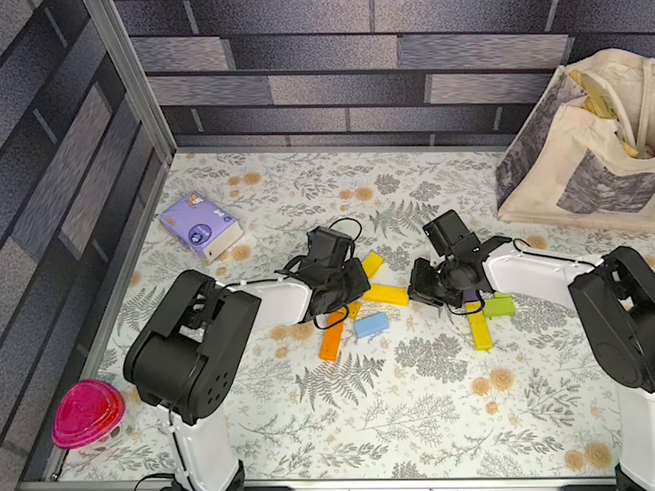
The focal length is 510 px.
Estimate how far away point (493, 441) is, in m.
0.823
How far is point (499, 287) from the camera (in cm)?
71.7
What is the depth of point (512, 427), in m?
0.837
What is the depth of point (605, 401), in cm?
86.3
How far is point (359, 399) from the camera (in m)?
0.866
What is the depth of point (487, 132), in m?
1.249
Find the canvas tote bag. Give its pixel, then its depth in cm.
(603, 139), 88.9 cm
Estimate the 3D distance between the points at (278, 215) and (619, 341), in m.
0.768
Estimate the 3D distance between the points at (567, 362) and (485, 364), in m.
0.146
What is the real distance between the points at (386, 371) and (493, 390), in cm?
18.5
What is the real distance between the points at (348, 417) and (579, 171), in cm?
60.0
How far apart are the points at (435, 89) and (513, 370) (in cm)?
61.1
